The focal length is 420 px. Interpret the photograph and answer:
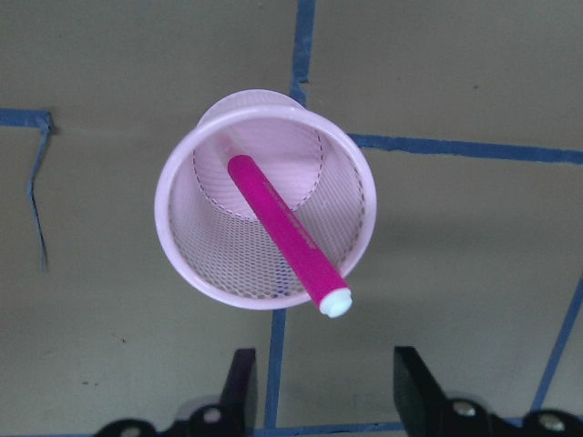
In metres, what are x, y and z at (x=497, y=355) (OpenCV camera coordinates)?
(0.166, 0.116, 0.348)

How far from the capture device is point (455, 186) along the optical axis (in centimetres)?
28.5

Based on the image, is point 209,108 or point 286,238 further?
point 209,108

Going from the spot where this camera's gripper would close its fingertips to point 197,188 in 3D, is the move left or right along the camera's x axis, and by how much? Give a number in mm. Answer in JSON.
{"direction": "left", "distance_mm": 67}

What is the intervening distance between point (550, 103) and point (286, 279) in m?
0.21

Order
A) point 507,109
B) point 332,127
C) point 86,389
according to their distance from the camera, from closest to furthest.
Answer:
point 332,127 → point 507,109 → point 86,389

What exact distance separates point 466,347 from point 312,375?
12.7 centimetres

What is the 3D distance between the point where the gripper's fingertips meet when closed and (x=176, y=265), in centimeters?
7.4

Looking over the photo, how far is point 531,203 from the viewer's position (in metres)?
0.30

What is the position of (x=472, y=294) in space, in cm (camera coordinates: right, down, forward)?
(13.4, 6.0, 32.1)

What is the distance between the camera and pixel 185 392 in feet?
1.06

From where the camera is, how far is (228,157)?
0.831 feet

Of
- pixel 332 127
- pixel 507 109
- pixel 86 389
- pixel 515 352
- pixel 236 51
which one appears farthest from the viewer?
pixel 515 352

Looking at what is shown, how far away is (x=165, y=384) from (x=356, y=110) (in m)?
0.24

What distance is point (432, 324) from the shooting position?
32.7 centimetres

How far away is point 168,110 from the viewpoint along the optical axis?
0.799 ft

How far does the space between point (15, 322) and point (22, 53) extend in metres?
0.18

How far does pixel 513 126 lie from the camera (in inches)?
10.77

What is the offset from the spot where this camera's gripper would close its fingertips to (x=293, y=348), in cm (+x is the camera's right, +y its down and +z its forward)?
(-1.3, 4.1, 16.0)

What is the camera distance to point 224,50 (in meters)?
0.23

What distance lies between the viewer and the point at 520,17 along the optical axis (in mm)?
248

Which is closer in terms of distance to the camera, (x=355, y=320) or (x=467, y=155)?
(x=467, y=155)

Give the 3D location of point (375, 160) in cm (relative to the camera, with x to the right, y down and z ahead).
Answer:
(5.1, -3.5, 27.1)

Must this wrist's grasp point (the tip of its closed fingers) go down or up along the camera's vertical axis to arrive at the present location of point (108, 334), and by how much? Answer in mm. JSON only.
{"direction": "down", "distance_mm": 24}

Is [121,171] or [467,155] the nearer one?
[121,171]

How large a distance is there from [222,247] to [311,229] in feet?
0.16

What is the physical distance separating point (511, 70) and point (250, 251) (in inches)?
7.68
